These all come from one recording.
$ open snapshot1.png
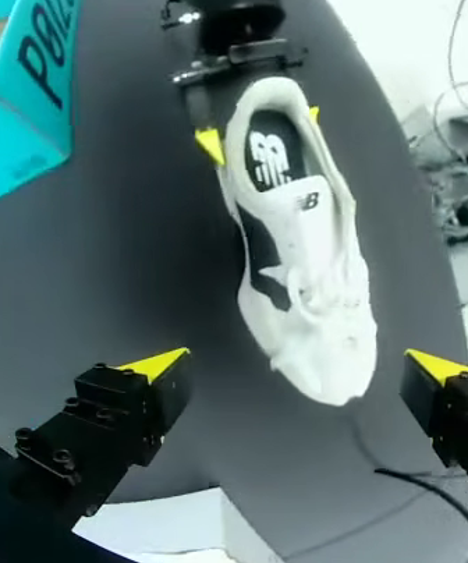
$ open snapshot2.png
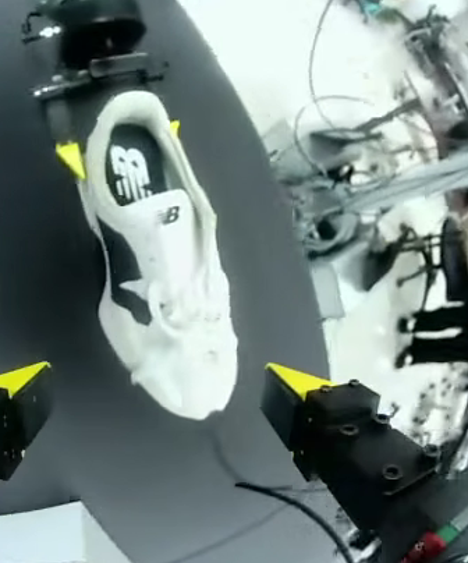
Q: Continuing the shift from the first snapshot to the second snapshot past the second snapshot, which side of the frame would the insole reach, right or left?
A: left
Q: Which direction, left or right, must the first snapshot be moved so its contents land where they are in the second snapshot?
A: left
